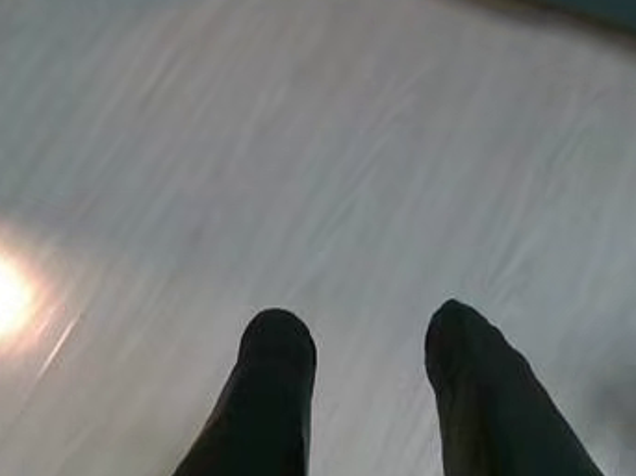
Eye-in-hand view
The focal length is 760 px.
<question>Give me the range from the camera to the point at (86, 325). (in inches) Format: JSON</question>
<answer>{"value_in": 28.9}</answer>
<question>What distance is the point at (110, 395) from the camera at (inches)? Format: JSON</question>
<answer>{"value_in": 27.7}</answer>
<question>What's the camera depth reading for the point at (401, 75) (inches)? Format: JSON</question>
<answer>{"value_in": 30.8}</answer>
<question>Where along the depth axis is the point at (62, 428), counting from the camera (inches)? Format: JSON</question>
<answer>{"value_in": 27.4}</answer>
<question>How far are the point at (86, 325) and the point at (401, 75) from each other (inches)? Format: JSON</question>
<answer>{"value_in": 15.9}</answer>
